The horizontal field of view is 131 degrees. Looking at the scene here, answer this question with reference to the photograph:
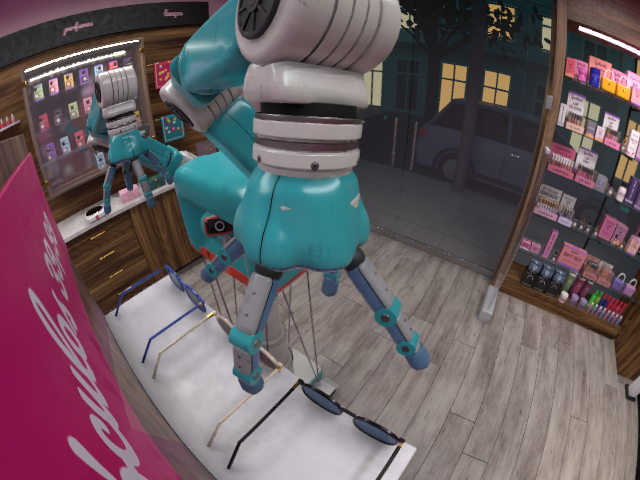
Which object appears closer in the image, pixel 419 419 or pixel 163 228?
pixel 419 419

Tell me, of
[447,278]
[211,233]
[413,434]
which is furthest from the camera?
[447,278]

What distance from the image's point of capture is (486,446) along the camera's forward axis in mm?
1126

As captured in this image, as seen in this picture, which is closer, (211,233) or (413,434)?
(211,233)

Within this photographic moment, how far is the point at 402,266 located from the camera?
8.372 ft

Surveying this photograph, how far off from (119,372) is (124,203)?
2095mm

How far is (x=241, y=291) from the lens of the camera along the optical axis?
2292mm

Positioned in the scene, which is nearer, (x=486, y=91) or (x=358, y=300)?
(x=358, y=300)

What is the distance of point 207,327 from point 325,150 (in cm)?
36.7

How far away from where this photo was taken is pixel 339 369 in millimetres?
1689

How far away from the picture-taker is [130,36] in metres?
1.496

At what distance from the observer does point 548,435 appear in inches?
41.48

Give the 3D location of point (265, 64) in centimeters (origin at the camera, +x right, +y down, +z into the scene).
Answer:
(-2.6, -8.3, 11.3)

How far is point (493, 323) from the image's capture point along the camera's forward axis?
6.273 feet

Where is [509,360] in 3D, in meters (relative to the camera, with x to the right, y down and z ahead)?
(1.405, 0.893, 1.605)

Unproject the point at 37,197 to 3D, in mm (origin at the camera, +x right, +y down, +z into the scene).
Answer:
(-318, -48, 197)

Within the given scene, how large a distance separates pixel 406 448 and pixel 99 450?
0.996 ft

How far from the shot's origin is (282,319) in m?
2.048

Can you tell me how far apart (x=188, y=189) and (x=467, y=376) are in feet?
6.338

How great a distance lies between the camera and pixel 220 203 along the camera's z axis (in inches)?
23.38

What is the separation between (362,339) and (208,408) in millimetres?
1736

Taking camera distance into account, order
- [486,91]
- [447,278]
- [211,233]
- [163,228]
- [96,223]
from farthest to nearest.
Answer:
[486,91] → [447,278] → [163,228] → [96,223] → [211,233]

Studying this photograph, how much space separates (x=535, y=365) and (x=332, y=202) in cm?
234.4
